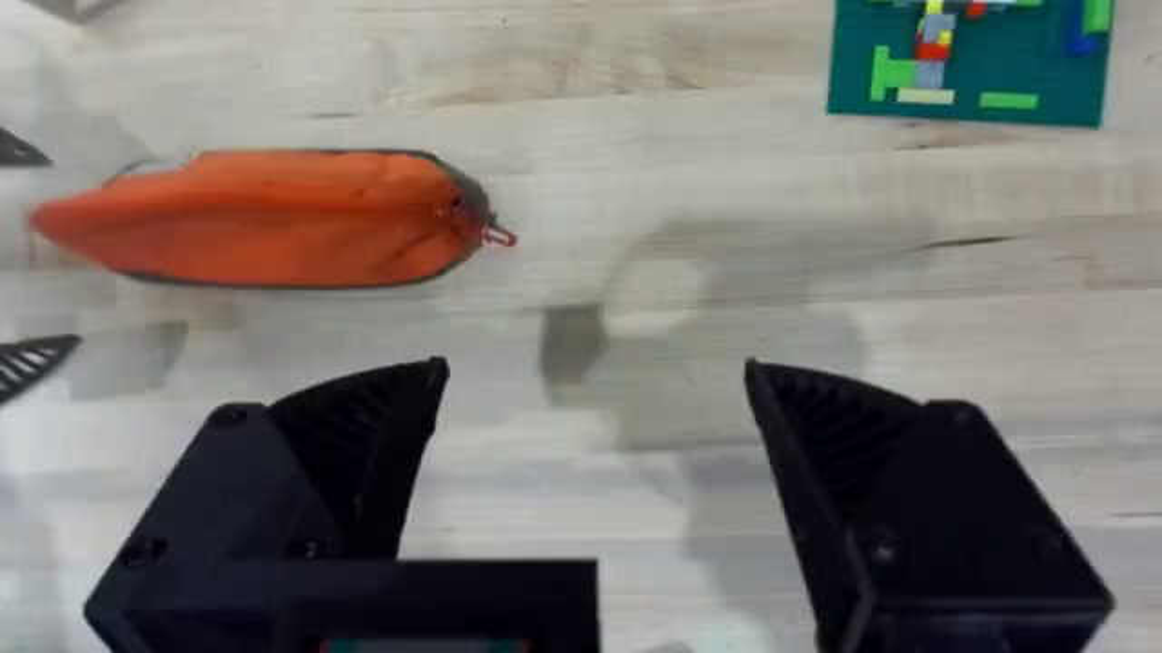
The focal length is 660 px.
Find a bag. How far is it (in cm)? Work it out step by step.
Position in the image: (280, 218)
Edge pixels: (273, 151), (273, 287)
Size in the image = 287 − 151 = 136 px
Actual size ≈ 8.0 cm
Depth = focal length × actual size / size in the image = 660 × 8.0 / 136 = 38.8 cm
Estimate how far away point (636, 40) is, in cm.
41.4
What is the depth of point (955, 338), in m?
0.41
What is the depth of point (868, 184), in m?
0.41
